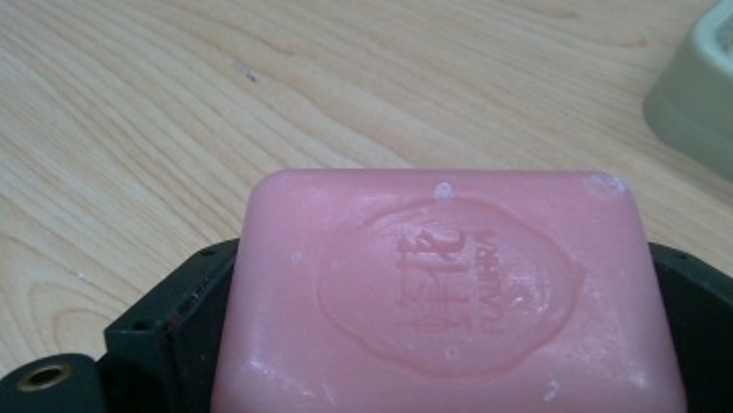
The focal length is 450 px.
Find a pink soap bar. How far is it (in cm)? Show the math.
Position in the image: (446, 331)
Edge pixels: (228, 315), (664, 315)
Size in pixels = 664 - 228 = 436 px
Physical size ~ 7.5 cm
Distance from the camera = focal length * physical size / size in pixels = 450 * 7.5 / 436 = 7.7 cm
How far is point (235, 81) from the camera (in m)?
0.185
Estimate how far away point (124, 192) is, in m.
0.158
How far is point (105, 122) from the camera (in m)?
0.175
